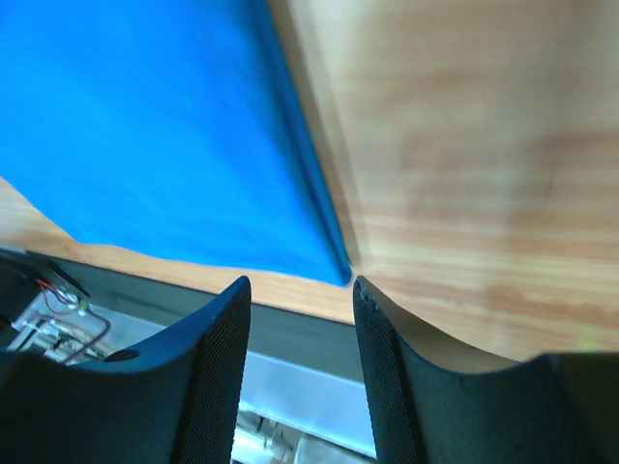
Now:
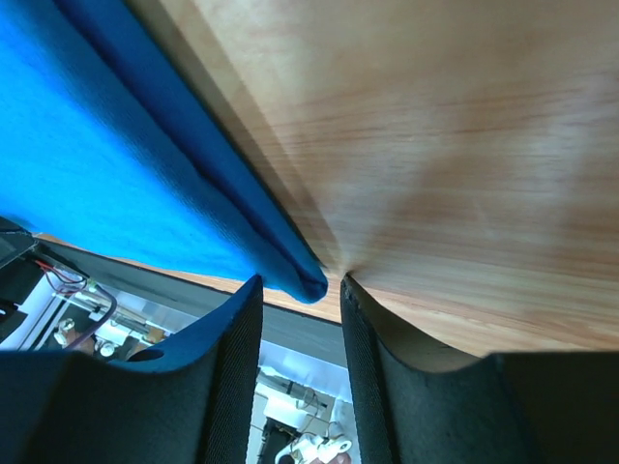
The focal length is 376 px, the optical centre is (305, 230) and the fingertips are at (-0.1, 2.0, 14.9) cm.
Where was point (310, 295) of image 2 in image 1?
[339, 281]
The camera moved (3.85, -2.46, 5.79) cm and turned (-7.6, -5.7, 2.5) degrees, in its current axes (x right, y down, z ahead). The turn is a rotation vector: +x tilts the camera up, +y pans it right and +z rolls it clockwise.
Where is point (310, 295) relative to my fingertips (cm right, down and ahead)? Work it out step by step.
In image 1: (339, 281)
Lens distortion: small
With the camera's turn undone = (339, 281) rotated by (7.6, 5.7, -2.5) degrees = (378, 229)
Parallax in x = 378 - 310 = 68 px
Pixels from centre = 378 - 305 = 73 px
Depth = (focal length * move right - pixels from centre * move ahead) / parallax = (376 * 3.85 - 73 * 5.79) / 68 = (1447.6 - 422.67) / 68 = 1024.93 / 68 = 15.1 cm
Right of the camera = (x - centre x) * depth / focal length = (310 - 305) * 15.1 / 376 = 0.2 cm
Down from the camera = (y - centre y) * depth / focal length = (295 - 230) * 15.1 / 376 = 2.6 cm
From the fingertips = (right, down, depth) - fingertips = (0.2, 2.6, 15.1) - (-0.1, 2.0, 14.9) = (0.3, 0.6, 0.2) cm
If I closed now, would that point be between the fingertips? yes
